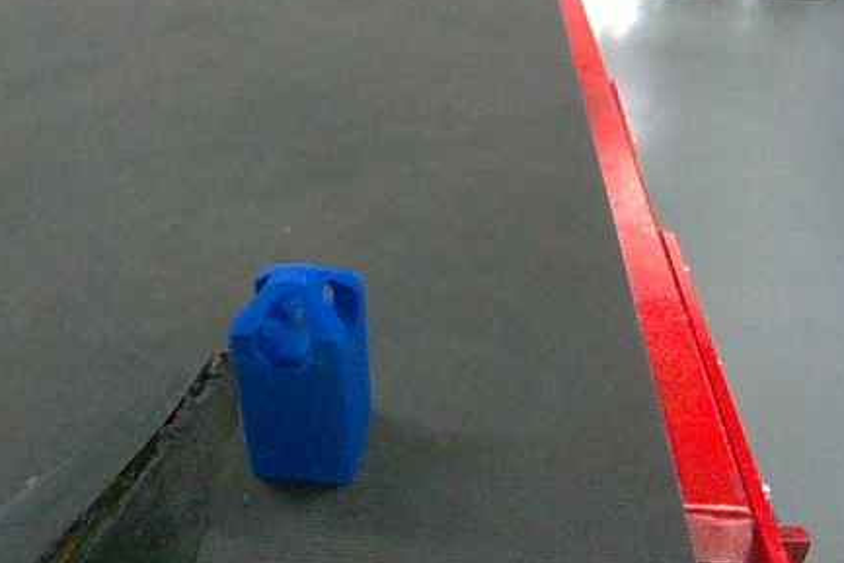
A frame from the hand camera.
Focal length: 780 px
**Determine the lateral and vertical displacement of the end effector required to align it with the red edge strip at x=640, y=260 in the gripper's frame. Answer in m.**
0.092 meters right and 0.228 meters down

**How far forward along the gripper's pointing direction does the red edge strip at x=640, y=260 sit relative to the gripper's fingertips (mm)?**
334 millimeters

